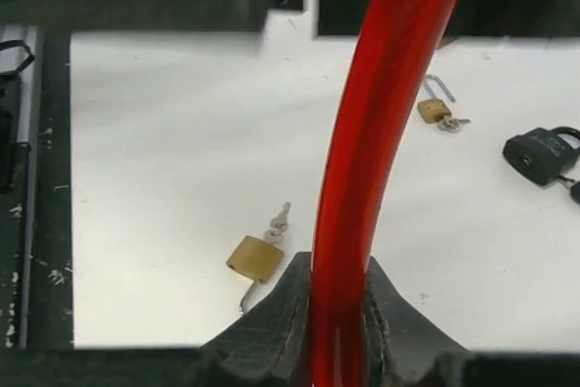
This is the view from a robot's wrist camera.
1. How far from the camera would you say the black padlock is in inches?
~18.3 in
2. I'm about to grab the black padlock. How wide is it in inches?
~2.1 in
